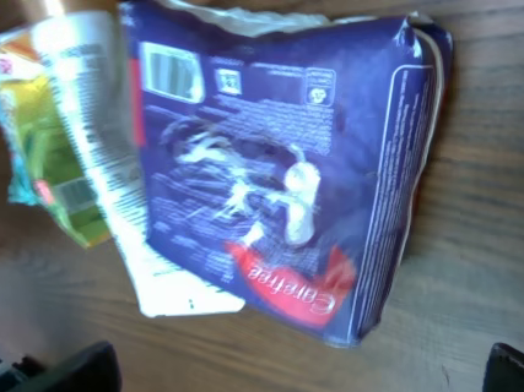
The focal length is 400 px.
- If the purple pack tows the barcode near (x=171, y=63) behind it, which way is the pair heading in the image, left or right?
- Right.
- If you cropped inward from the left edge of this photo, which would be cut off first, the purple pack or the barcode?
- The barcode.
